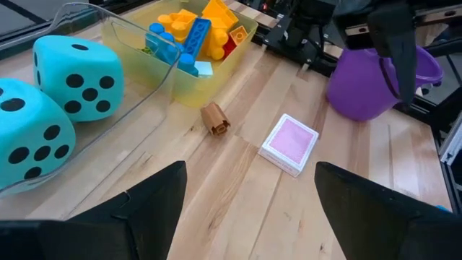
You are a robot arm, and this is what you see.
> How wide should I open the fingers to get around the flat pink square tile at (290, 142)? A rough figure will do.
66 mm
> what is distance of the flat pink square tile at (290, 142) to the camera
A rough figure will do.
357 mm
